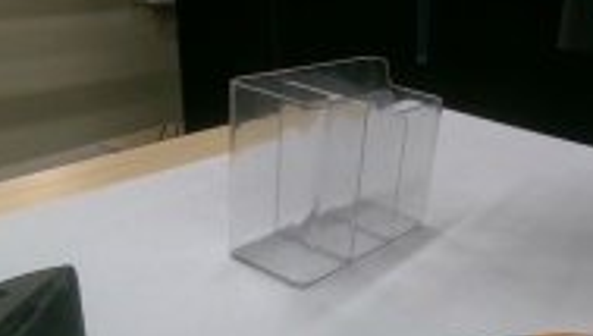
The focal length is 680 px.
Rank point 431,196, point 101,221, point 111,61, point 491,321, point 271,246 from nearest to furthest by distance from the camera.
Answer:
point 491,321, point 271,246, point 101,221, point 431,196, point 111,61

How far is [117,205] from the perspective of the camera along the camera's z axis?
449mm

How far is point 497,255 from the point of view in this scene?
0.410 meters

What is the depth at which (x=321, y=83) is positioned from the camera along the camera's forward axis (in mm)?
413

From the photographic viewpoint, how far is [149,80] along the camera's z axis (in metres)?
1.894

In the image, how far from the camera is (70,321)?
8.5 centimetres

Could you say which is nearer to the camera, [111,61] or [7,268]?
[7,268]

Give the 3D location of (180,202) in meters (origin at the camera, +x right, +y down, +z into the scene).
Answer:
(-0.076, 0.024, 0.462)

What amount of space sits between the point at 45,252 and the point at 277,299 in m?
0.134

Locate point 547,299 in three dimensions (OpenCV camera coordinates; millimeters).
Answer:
(139, 73, 363)

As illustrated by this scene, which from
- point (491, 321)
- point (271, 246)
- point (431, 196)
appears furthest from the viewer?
point (431, 196)

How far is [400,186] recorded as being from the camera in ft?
1.336

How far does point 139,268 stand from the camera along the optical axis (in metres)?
0.374

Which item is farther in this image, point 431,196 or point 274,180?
point 431,196

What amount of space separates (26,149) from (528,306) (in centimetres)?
152.1

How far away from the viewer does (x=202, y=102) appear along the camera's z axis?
1.545 metres

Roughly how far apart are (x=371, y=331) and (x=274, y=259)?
7.1 cm

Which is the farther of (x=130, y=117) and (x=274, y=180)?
(x=130, y=117)

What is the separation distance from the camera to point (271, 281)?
0.369 meters

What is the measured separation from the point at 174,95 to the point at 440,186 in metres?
1.543

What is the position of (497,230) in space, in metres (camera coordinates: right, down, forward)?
(0.135, 0.042, 0.447)

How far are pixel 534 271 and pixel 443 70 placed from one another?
0.878 m

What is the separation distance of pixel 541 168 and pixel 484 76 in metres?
0.627
